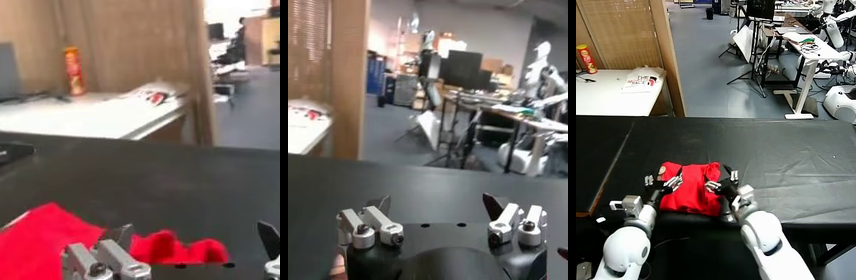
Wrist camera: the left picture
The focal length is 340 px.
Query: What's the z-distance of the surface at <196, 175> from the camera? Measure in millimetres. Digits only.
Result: 546
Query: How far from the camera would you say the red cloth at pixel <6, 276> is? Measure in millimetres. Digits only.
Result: 335
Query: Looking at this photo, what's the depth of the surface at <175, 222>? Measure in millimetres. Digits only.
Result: 423
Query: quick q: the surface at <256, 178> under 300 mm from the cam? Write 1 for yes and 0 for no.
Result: 0
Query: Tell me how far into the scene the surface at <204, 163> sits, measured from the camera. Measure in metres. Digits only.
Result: 0.586
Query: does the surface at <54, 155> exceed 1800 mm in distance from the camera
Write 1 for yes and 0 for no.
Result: 0
